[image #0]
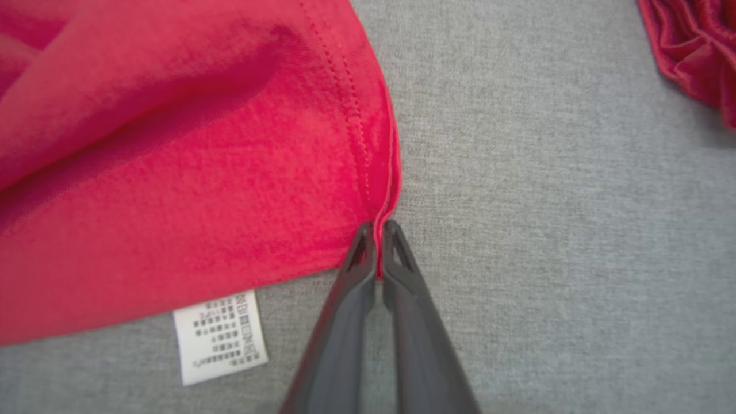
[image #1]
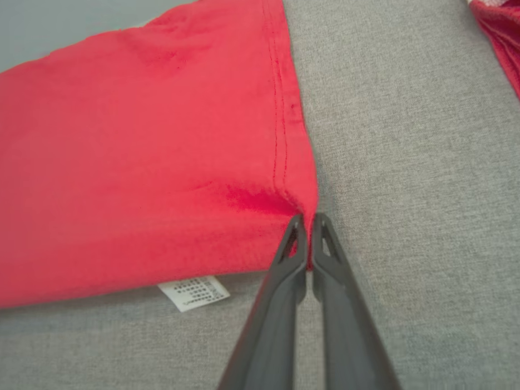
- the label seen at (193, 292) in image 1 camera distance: 0.155 m
